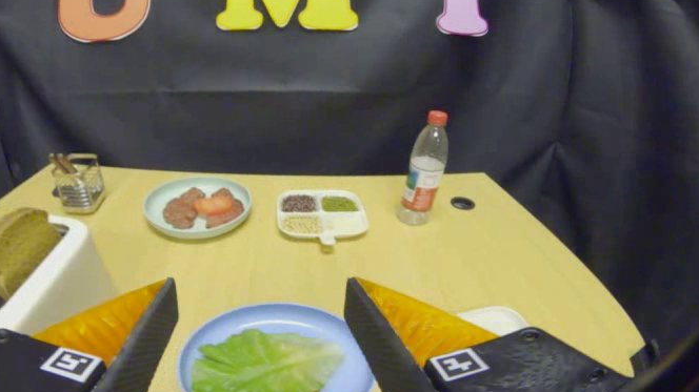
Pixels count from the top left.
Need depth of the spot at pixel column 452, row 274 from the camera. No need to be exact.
507 millimeters
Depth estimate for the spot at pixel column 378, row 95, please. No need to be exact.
838 millimeters
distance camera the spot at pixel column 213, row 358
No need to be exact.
307 millimeters
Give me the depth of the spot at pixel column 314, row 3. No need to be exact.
692 millimeters
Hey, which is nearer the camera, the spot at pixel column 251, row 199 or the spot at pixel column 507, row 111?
the spot at pixel column 251, row 199
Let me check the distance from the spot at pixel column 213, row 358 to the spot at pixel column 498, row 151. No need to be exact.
979 millimeters
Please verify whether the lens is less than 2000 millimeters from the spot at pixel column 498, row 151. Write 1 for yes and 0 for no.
1
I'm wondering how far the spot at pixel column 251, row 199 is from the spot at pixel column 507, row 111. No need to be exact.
793 millimeters
